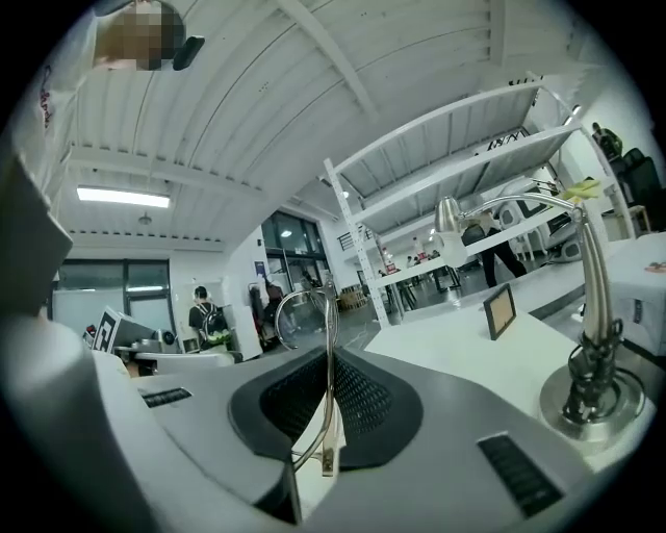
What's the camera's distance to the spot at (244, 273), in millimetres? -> 3498 mm.
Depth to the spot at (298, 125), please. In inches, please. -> 55.5 in.
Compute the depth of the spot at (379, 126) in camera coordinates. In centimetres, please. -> 146.2 cm.
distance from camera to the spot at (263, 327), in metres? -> 3.171 m.
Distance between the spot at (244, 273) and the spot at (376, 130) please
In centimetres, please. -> 379.0 cm.
